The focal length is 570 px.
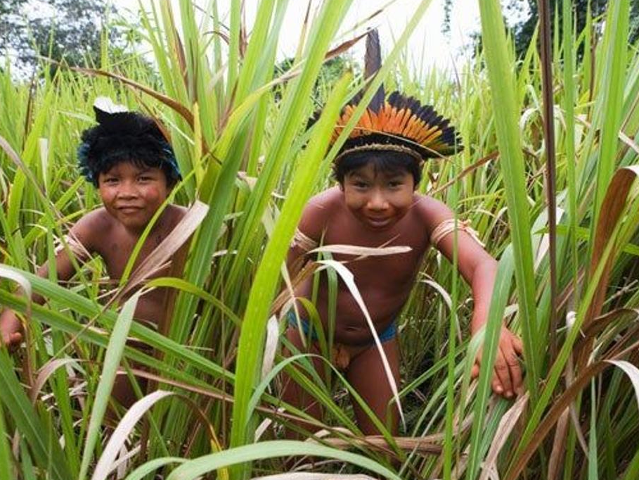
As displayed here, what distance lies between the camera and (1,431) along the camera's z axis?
0.83 ft

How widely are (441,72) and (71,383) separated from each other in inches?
55.7

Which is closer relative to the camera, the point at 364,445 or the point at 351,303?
the point at 364,445

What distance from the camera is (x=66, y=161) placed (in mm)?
1223

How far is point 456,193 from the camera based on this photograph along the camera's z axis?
572 mm

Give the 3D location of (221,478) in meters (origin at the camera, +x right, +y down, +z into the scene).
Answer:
(-0.07, 0.16, 0.40)

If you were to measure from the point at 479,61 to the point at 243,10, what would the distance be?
3.45 ft

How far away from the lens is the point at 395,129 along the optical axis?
2.55 feet

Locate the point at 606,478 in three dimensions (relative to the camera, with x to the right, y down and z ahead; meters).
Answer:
(0.24, 0.20, 0.49)

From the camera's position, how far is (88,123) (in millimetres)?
1398

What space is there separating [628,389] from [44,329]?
0.69 metres

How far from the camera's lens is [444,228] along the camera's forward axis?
2.52 feet

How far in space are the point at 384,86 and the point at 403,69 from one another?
583mm

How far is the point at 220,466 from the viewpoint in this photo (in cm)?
31

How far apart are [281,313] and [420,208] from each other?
34 cm

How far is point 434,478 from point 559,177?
1.72ft

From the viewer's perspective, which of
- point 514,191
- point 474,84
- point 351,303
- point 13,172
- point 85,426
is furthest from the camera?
point 474,84

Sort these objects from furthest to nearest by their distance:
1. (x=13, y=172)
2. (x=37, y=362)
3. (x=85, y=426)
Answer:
(x=13, y=172)
(x=37, y=362)
(x=85, y=426)

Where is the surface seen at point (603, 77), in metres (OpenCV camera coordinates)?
(0.28, -0.16, 0.56)

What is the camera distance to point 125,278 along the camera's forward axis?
1.58 ft

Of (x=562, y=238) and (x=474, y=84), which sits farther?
(x=474, y=84)

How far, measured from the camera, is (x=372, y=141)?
0.77 meters

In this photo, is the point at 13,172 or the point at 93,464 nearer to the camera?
the point at 93,464
